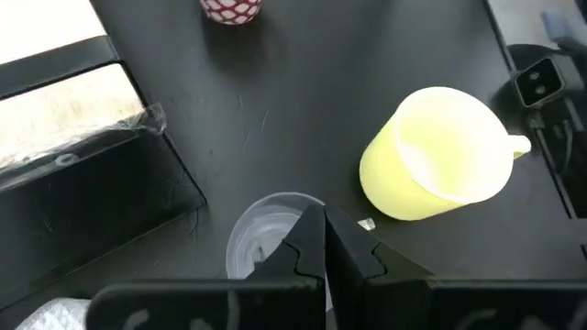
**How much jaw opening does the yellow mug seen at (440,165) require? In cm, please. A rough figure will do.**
It measures about 8 centimetres.

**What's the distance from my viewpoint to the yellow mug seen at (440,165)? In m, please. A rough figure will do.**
I'd estimate 0.26 metres.

